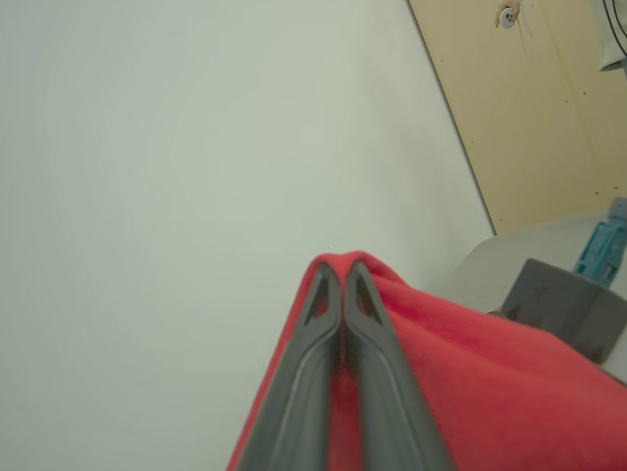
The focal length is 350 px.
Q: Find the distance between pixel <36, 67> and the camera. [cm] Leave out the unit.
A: 71.5
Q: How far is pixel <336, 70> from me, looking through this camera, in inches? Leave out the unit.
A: 47.5
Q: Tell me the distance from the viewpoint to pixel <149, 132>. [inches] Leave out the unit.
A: 32.1
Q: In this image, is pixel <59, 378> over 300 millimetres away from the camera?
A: yep
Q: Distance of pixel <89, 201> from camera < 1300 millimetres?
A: yep
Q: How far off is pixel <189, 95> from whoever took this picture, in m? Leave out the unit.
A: 0.885
